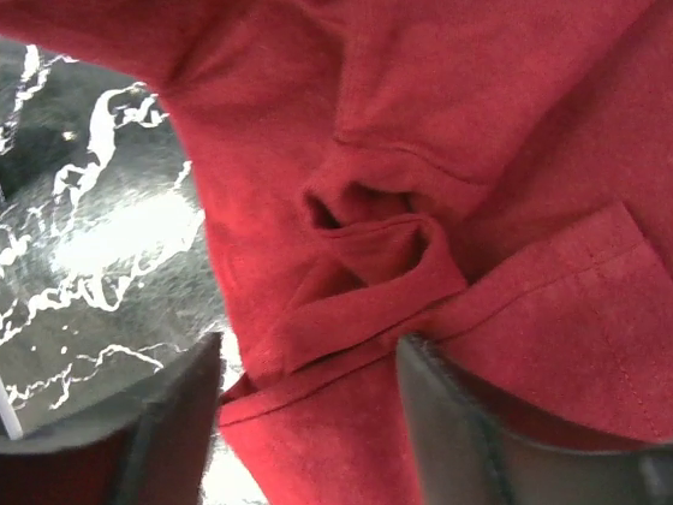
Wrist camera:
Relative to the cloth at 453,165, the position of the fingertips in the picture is lower.
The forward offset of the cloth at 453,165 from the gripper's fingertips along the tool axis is 0.014 m.
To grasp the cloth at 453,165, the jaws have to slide right.
